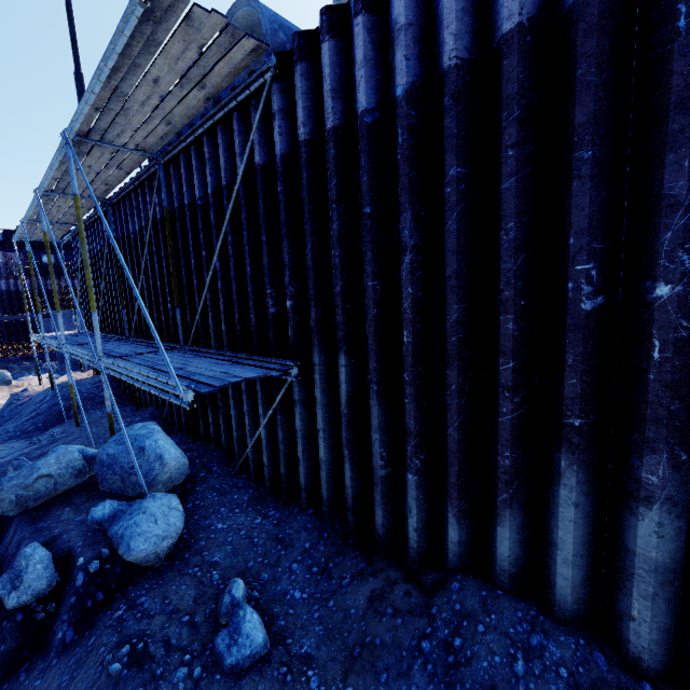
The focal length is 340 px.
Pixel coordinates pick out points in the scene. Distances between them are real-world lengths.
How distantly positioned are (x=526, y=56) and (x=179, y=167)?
21.4 feet

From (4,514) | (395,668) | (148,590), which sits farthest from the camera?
(4,514)

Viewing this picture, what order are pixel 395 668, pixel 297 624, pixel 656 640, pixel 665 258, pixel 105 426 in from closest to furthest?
pixel 665 258, pixel 656 640, pixel 395 668, pixel 297 624, pixel 105 426

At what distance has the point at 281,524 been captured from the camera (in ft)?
17.3

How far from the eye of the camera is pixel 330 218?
428cm

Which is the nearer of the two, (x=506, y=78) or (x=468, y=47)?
(x=506, y=78)

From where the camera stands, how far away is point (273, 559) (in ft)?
15.4

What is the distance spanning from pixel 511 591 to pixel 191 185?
7.85 m

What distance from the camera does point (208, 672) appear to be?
334cm

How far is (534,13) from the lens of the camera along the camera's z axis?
2604 millimetres

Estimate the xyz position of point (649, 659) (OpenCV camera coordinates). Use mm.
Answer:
(2310, 2384, 2617)

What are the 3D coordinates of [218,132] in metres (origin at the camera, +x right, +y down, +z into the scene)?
(-2.06, -3.47, 5.62)

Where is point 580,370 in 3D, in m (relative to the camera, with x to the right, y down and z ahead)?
(1.81, 0.19, 2.65)

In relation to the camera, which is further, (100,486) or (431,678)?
(100,486)

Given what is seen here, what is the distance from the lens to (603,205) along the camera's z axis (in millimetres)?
2475

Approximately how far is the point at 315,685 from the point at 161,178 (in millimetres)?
8347

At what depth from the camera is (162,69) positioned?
176 inches

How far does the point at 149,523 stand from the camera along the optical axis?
4801 mm

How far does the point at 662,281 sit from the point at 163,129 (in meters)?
7.22

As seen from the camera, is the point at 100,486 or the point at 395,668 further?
the point at 100,486

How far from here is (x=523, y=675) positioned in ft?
8.89

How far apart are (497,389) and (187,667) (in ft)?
13.1

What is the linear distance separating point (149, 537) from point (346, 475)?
9.10ft
